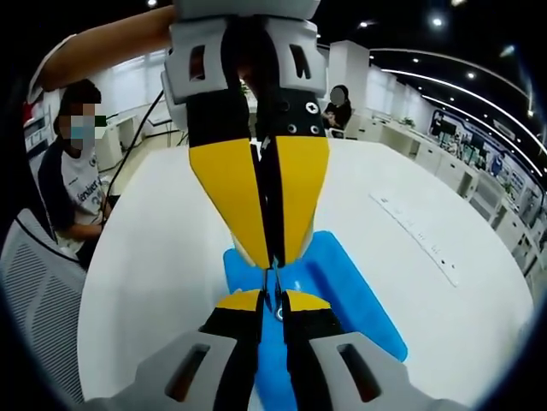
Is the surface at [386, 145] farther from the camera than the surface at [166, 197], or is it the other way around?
the surface at [386, 145]
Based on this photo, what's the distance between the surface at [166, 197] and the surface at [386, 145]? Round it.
330 cm
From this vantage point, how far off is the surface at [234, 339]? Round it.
6 cm
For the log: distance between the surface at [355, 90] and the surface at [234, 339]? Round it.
471 cm
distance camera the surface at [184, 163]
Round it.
45 cm
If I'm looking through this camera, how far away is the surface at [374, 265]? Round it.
22 cm
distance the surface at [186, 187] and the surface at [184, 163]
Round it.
14 cm
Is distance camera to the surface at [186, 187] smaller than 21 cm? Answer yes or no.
no
